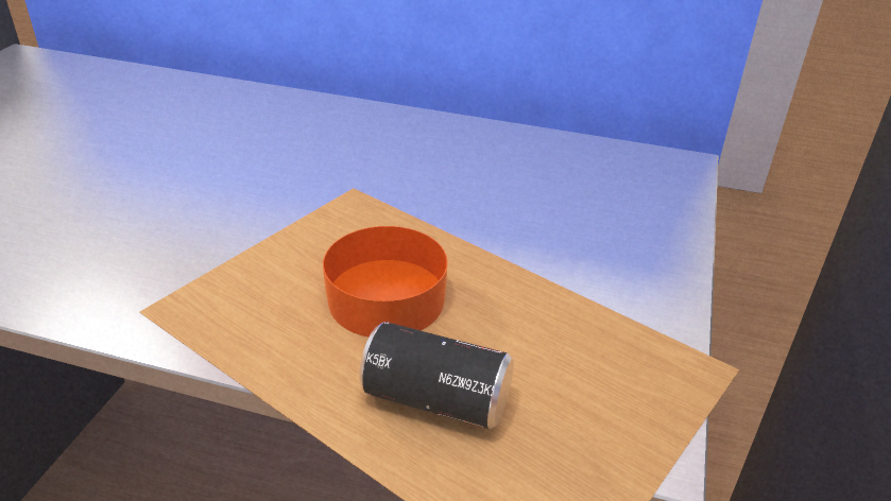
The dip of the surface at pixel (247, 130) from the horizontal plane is 0 deg.
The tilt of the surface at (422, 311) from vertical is 3 deg.
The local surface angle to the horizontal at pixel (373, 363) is 53 deg.
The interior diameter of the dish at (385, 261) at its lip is 123 mm.
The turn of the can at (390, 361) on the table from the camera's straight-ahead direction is 72 deg.
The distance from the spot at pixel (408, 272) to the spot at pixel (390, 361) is 195 mm.
